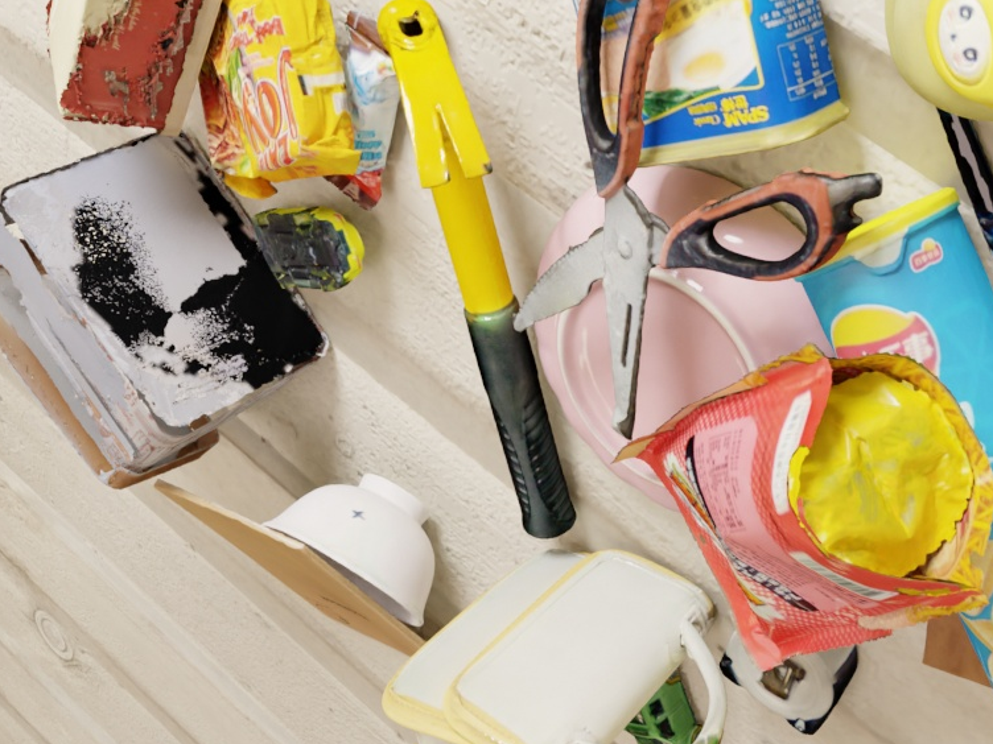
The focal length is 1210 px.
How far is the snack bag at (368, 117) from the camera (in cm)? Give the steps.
Edges: (374, 22), (358, 205)
Real span: about 9.7 cm
Span in pixels = sqrt((374 - 358)^2 + (205 - 22)^2) = 184 px
Depth = focal length * real span / span in pixels = 1210 * 9.7 / 184 = 63.8 cm
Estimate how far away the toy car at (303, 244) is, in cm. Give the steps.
Edges: (261, 245), (364, 245)
Real span: about 6.1 cm
Span in pixels = 364 - 261 = 103 px
Depth = focal length * real span / span in pixels = 1210 * 6.1 / 103 = 71.7 cm
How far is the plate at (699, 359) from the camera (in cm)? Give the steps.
Edges: (794, 208), (576, 434)
Real span: about 15.2 cm
Span in pixels = sqrt((794 - 576)^2 + (434 - 208)^2) = 314 px
Depth = focal length * real span / span in pixels = 1210 * 15.2 / 314 = 58.6 cm
